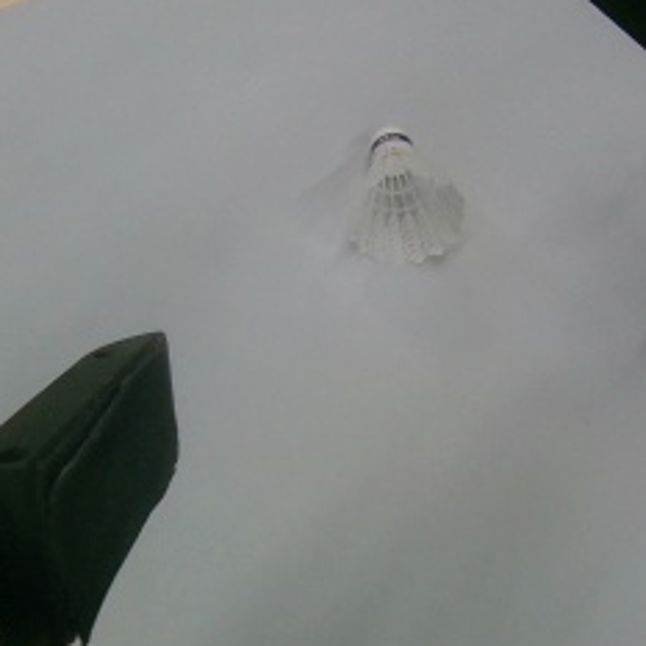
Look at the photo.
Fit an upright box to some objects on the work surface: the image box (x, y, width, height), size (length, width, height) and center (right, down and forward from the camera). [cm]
white shuttlecock: [349, 128, 114, 135]; [6.5, 5.6, 3.0]; [4.9, -7.1, 33.8] cm

